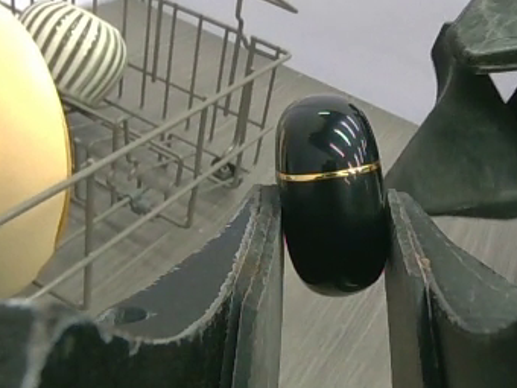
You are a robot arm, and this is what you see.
Prompt: need width of the case @ <332, 194>
Response: 2 centimeters wide.

Prompt: Longest side of the case @ <332, 194> — how long?
Response: Somewhere around 4 centimeters.

